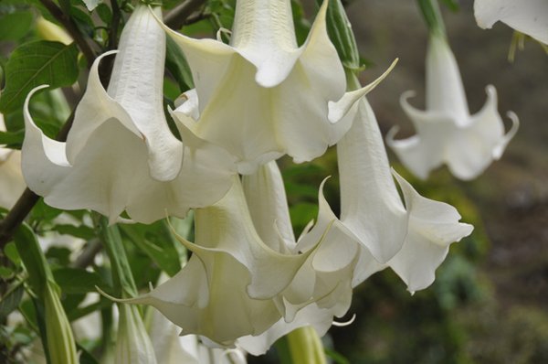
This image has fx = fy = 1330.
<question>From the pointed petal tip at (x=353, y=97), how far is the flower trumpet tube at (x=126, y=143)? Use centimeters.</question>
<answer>18.4</answer>
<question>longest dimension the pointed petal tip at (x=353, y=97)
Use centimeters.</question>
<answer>7.1</answer>
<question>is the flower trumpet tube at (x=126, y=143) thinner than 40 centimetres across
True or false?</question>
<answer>true</answer>
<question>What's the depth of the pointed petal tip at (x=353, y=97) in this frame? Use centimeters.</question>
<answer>101.1</answer>
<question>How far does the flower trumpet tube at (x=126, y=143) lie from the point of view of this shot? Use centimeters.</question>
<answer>104.9</answer>
